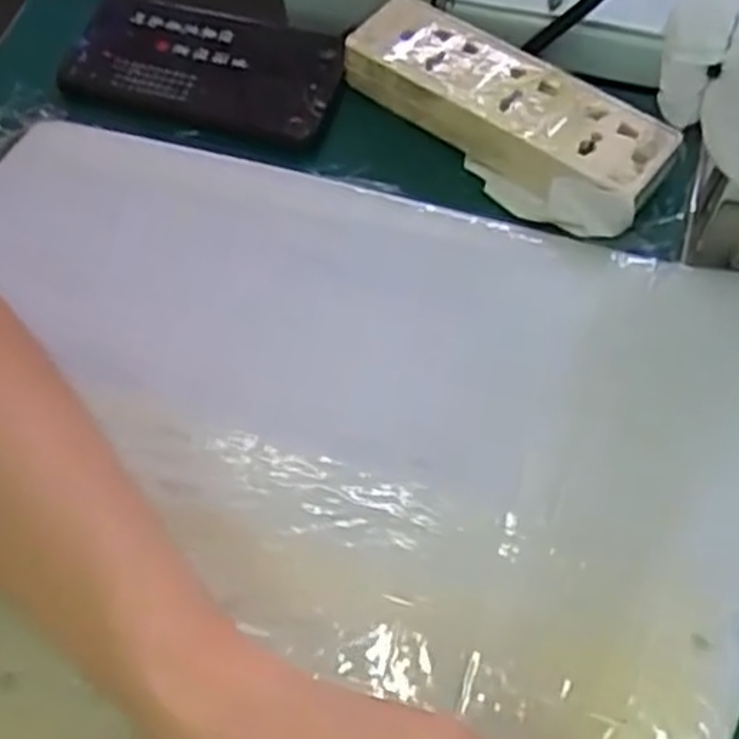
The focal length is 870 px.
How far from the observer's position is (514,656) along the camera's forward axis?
0.33m

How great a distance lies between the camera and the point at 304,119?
449mm

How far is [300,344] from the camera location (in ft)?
1.29

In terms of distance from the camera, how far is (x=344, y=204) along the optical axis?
1.393 ft

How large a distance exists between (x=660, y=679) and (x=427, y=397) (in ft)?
0.46

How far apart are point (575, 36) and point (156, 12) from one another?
0.788 feet

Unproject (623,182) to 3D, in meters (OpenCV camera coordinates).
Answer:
(0.115, -0.085, 0.396)

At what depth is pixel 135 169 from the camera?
0.45 meters

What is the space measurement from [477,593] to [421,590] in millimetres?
22

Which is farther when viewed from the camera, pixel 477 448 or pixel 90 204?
pixel 90 204

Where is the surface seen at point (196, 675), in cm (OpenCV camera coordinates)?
(-5.4, 9.5, 27.2)

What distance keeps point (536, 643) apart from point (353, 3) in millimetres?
347

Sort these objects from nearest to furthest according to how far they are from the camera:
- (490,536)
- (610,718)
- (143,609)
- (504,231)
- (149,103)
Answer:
(143,609) < (610,718) < (490,536) < (504,231) < (149,103)

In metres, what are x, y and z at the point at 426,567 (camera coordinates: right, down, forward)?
(0.022, 0.079, 0.350)

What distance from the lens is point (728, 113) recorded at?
33.3 cm

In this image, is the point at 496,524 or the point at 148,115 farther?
the point at 148,115

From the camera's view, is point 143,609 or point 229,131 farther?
point 229,131

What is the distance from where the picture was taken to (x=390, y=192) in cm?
43.6

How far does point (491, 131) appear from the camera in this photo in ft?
1.38

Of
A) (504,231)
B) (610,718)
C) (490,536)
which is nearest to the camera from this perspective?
(610,718)

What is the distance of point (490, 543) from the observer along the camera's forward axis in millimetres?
353

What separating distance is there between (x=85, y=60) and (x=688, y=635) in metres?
0.42

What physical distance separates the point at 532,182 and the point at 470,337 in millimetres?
93
